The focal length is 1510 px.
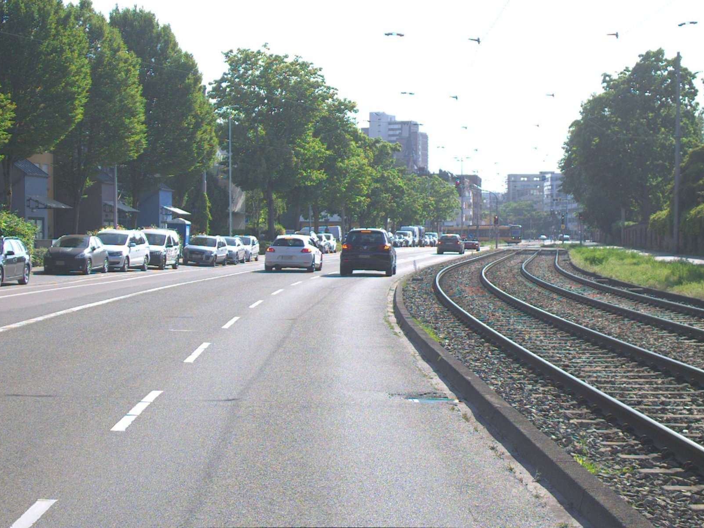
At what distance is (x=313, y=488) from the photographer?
898 centimetres

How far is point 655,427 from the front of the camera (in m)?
11.5

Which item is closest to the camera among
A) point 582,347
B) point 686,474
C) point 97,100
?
point 686,474

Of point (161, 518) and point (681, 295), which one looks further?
point (681, 295)

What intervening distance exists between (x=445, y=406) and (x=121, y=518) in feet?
19.4

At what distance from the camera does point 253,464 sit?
9.75 metres

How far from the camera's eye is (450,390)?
14997 mm

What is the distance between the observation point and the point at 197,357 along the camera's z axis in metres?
17.8

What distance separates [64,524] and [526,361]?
10.8 m

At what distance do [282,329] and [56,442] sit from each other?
12109mm

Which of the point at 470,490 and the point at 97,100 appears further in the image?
the point at 97,100

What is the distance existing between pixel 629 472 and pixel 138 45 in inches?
2562

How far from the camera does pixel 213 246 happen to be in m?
77.4

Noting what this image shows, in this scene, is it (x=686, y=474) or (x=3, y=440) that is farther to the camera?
(x=3, y=440)

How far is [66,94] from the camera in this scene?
60922 millimetres

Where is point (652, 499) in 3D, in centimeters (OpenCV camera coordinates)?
(169, 132, 854)

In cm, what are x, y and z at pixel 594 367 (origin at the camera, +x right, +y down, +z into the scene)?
(281, 119, 1753)

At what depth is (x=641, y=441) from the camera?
11256mm

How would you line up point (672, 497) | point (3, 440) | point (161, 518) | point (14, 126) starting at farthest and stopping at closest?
point (14, 126), point (3, 440), point (672, 497), point (161, 518)

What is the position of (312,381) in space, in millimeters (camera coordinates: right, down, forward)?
(-405, 1186, 15326)

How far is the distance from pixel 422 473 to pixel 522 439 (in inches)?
73.7

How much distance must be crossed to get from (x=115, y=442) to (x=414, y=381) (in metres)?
5.48

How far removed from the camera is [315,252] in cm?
5429
